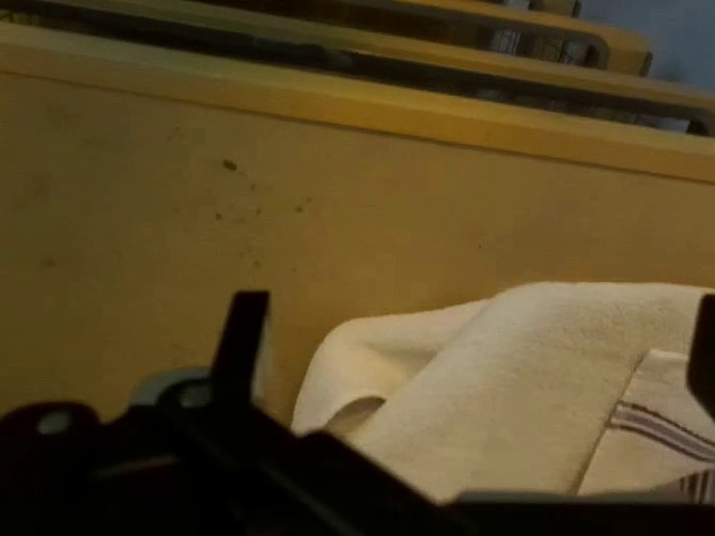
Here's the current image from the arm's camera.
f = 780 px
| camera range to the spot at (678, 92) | 21.0 inches |
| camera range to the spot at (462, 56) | 20.1 inches |
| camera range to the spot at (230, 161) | 15.7 inches |
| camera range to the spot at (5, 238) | 16.2 inches |
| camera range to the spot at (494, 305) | 16.9 inches |
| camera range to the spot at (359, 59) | 19.3 inches |
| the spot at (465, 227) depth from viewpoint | 16.8 inches |
